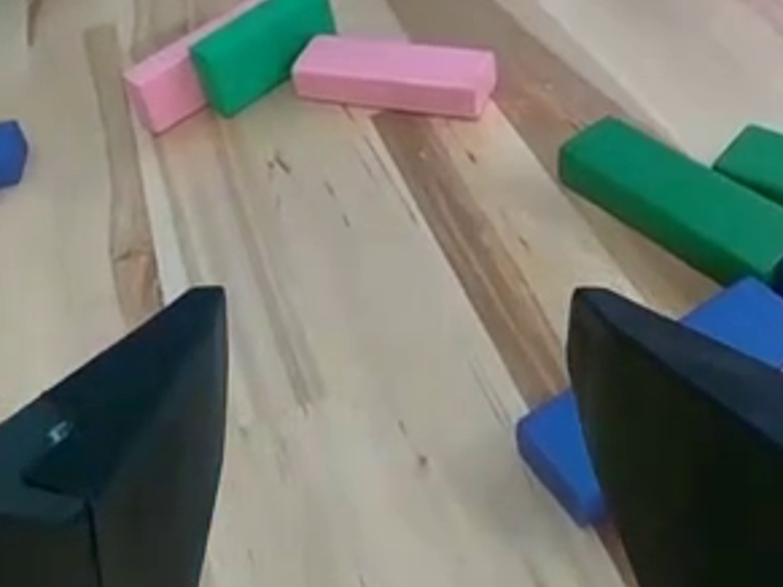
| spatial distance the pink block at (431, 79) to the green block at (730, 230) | 12 cm |
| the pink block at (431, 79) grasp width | 3 cm |
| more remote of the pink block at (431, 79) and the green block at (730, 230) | the pink block |
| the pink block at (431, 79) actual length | 8 cm |
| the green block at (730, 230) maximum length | 7 cm |
